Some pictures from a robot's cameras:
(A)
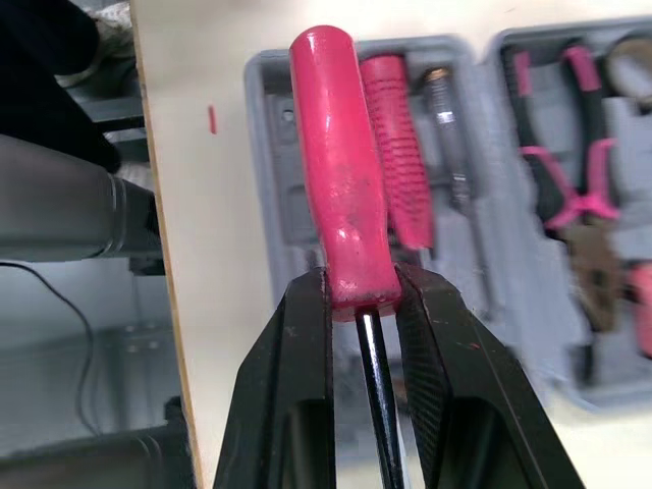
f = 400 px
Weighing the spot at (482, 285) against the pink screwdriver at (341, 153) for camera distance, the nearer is the pink screwdriver at (341, 153).
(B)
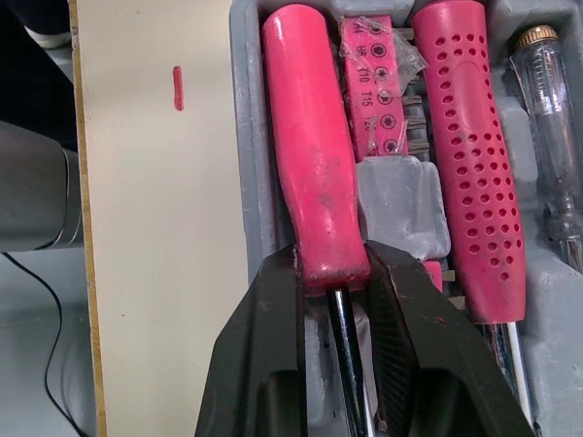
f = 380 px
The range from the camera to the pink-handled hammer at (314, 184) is 0.10 m.
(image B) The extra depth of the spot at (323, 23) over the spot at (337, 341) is 0.02 m.
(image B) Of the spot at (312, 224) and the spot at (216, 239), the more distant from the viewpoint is the spot at (216, 239).
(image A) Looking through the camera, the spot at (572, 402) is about 0.19 m away.
